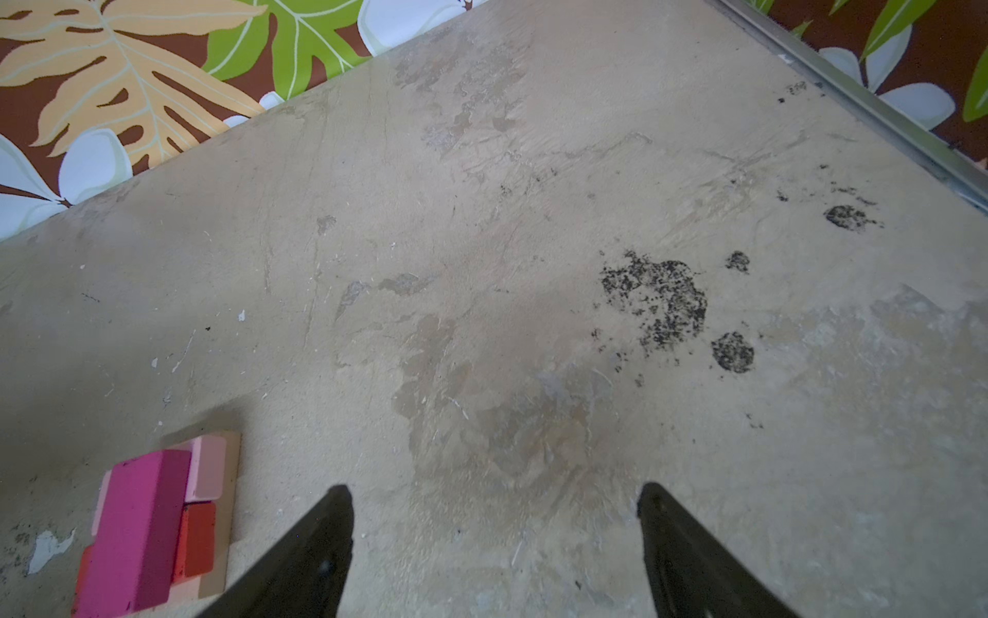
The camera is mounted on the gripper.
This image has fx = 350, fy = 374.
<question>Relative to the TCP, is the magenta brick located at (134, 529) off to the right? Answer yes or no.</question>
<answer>No.</answer>
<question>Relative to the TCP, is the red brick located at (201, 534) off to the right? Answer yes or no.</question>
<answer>No.</answer>
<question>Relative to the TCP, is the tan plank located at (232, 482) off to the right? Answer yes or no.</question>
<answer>No.</answer>
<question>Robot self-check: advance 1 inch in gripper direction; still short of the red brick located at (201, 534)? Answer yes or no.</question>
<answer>Yes.</answer>
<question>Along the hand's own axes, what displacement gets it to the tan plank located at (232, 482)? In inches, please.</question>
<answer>Left by 5.8 inches, down by 3.4 inches and forward by 2.9 inches.</answer>
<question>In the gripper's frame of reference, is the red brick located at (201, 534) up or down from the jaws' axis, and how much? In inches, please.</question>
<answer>Down by 3.3 inches.</answer>
